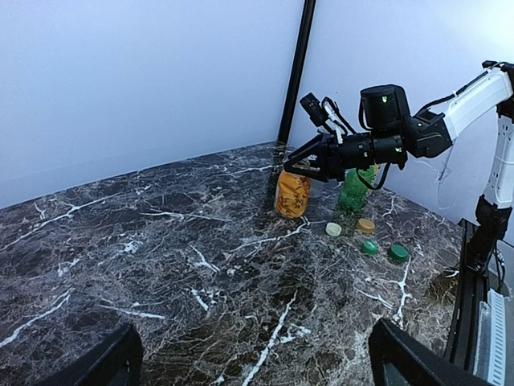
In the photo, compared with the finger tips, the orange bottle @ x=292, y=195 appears higher.
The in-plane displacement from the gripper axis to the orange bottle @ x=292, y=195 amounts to 7.2 cm right and 11.6 cm down.
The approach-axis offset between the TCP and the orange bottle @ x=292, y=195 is 39.2 cm.
